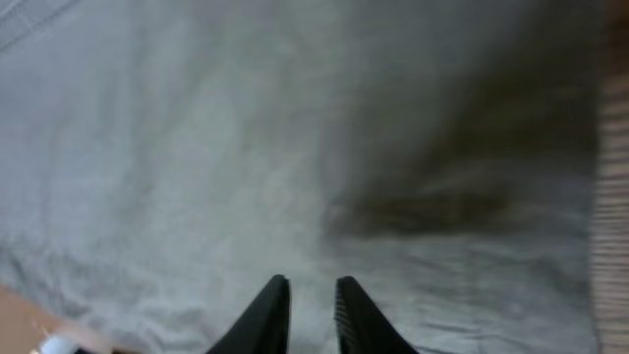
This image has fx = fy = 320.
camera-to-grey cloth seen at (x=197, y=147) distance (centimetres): 13.9
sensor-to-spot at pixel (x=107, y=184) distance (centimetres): 18.9
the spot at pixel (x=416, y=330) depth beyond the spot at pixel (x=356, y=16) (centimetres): 6.2
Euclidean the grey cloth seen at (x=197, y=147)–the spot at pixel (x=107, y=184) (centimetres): 8.9
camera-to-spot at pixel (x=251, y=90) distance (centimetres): 11.0
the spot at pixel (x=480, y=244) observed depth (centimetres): 10.6
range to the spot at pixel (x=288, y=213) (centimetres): 13.8
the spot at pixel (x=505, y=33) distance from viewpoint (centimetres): 7.2
